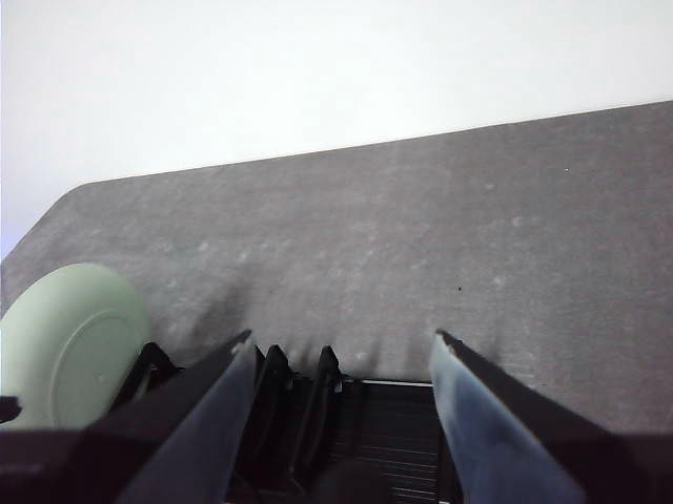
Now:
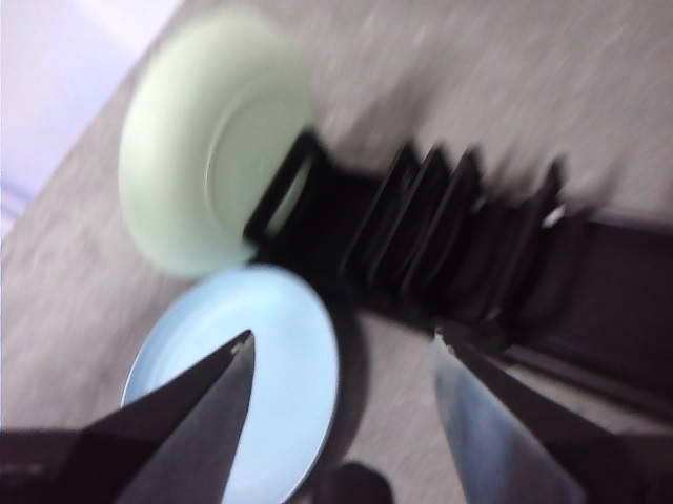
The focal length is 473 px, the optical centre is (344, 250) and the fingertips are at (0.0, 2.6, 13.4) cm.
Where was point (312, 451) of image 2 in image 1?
out of view
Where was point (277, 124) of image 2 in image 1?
[117, 341]
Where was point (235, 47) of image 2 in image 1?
[80, 289]
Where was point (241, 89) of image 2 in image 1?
[86, 320]
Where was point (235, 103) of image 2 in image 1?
[81, 331]
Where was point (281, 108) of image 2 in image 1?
[120, 328]
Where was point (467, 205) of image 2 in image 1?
[280, 384]
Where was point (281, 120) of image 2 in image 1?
[120, 337]
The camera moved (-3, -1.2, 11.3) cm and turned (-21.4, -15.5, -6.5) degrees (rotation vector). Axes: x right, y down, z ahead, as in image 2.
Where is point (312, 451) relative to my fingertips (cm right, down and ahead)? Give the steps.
Same point in image 1: out of view, so can't triangulate
Depth by eye ≈ 31.9 cm
Right of the camera = (x - centre x) · depth / focal length = (312 - 344) · 31.9 / 473 = -2.2 cm
Down from the camera = (y - centre y) · depth / focal length = (451 - 250) · 31.9 / 473 = 13.6 cm
From the fingertips = (right, down, depth) - fingertips = (-2.2, 13.6, 31.9) - (0.0, 2.6, 13.4) = (-2.2, 11.0, 18.5) cm
Would the fingertips close on that exact spot? no
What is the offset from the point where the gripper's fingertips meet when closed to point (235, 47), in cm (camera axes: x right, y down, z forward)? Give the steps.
Same point in image 1: (80, 289)
Lens distortion: small
Without the rotation = (80, 289) rotated by (21.4, 15.5, 6.5) degrees = (229, 91)
Parallax in y = 91 - 47 = 44 px
Pixels from centre = 91 - 250 = -159 px
Depth = (focal length · move down - pixels from centre · move ahead) / parallax = (473 · (-1.2) - (-159) · 11.3) / 44 = (-567.6 - (-1796.7)) / 44 = 1229.1 / 44 = 27.9 cm
Right of the camera = (x - centre x) · depth / focal length = (235 - 344) · 27.9 / 473 = -6.4 cm
Down from the camera = (y - centre y) · depth / focal length = (47 - 250) · 27.9 / 473 = -12.0 cm
From the fingertips = (right, down, depth) - fingertips = (-6.4, -12.0, 27.9) - (0.0, 2.6, 13.4) = (-6.4, -14.6, 14.5) cm
Would the fingertips close on that exact spot? no
